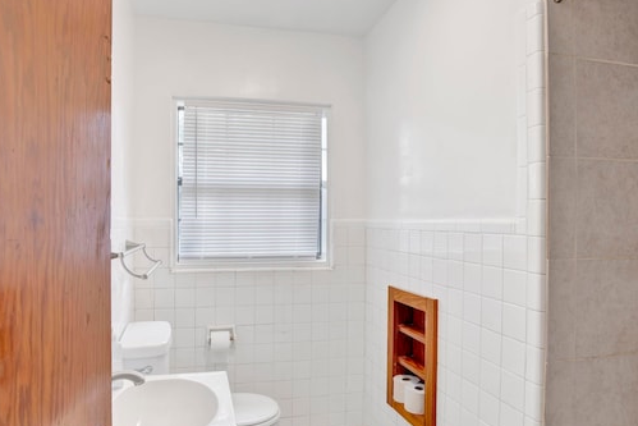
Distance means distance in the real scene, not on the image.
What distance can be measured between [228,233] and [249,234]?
0.13 metres

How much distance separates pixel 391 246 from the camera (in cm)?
234

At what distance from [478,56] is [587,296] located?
925 mm

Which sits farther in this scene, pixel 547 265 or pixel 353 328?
pixel 353 328

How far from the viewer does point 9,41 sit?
49 centimetres

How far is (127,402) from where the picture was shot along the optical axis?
1493mm

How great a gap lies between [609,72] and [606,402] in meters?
1.06

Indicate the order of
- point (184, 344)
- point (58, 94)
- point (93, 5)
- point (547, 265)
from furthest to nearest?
1. point (184, 344)
2. point (547, 265)
3. point (93, 5)
4. point (58, 94)

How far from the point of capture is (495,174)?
61.1 inches

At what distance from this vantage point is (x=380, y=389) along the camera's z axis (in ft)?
8.03

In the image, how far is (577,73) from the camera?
4.52 feet

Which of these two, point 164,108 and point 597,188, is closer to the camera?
point 597,188

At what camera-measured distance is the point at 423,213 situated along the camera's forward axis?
6.66ft

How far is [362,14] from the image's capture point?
97.4 inches

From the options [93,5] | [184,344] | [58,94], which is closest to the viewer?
[58,94]

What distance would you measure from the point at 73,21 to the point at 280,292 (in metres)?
2.09

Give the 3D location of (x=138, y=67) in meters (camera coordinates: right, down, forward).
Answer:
(-1.02, -0.82, 2.45)

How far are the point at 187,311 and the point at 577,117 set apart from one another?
6.87ft

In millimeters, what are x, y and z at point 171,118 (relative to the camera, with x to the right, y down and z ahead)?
(-854, -547, 2505)

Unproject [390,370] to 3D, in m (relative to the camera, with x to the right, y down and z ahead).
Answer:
(0.38, 0.84, 2.28)

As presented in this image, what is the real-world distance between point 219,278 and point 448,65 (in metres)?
1.65

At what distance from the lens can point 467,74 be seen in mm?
1720

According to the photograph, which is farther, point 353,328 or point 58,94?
point 353,328
